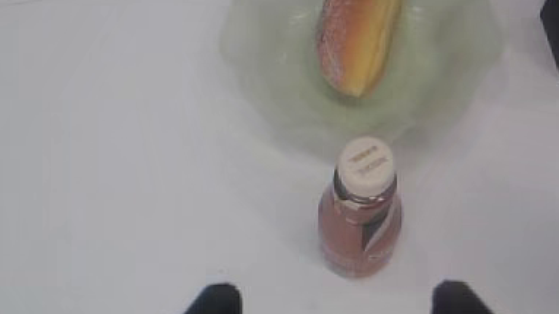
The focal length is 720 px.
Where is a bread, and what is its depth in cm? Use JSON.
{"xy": [362, 5], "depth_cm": 56.2}
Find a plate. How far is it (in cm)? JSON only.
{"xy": [447, 34], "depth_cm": 60.0}
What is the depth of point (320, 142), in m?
0.580
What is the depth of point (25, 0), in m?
0.641
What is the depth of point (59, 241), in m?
0.550
